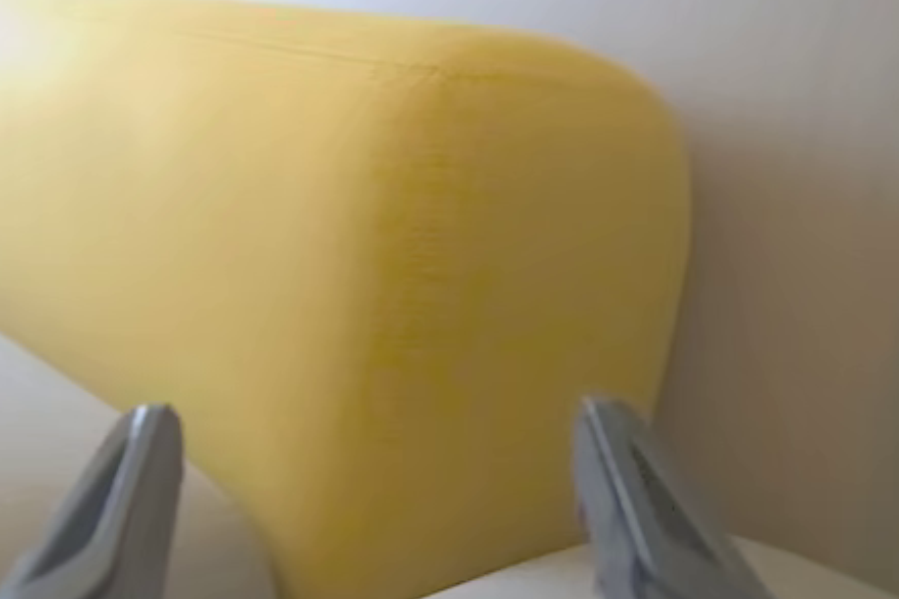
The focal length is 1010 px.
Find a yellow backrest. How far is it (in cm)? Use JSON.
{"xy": [311, 223], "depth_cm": 68.6}
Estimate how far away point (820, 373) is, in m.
0.704
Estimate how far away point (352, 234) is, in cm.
65.9
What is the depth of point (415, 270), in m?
0.641
